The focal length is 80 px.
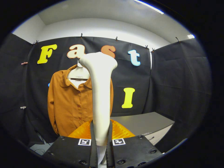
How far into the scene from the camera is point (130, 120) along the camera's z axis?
1.730 feet

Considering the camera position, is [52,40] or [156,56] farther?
[156,56]

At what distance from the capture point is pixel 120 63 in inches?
36.74

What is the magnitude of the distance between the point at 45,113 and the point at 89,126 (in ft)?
3.327

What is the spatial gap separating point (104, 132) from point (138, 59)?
3.619 ft

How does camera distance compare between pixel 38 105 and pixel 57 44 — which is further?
pixel 57 44

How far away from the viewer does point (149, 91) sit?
102.7 cm

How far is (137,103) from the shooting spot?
3.295 feet

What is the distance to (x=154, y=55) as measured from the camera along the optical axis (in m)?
1.018

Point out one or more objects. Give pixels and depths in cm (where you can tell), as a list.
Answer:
- white hanger [78,73]
- grey cabinet [144,123]: 46.0 cm
- orange-brown button-up shirt [70,105]: 39.6 cm
- white garment steamer [100,93]: 11.2 cm

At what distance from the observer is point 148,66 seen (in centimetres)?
104.2

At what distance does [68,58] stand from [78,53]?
139 mm

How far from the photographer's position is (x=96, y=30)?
34.34 inches

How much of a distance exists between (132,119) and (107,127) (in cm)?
53.7

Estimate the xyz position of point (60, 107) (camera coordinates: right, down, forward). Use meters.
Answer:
(-0.316, 0.165, 0.375)

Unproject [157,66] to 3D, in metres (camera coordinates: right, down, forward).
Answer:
(0.685, -0.311, 0.966)

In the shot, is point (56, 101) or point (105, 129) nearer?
point (105, 129)

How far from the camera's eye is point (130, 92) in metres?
0.969
